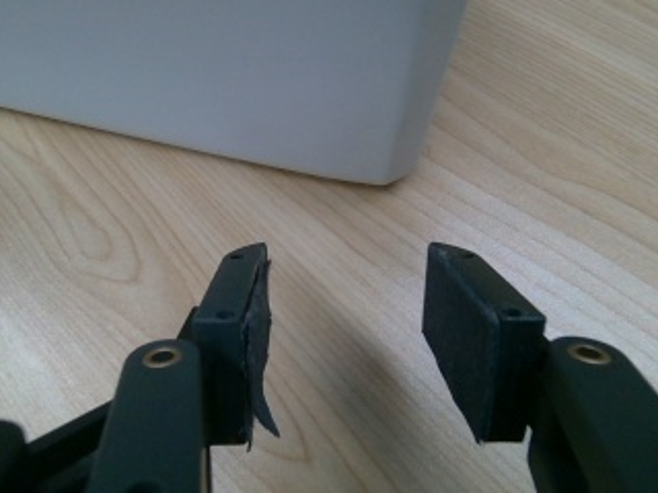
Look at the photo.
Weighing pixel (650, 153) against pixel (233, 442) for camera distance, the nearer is pixel (233, 442).
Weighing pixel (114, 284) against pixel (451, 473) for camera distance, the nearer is pixel (451, 473).
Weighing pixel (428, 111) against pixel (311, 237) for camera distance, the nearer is pixel (428, 111).
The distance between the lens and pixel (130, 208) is 15.3 centimeters.
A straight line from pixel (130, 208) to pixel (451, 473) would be 12.9 centimeters long.
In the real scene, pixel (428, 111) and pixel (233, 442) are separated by 9.8 centimeters, point to point.
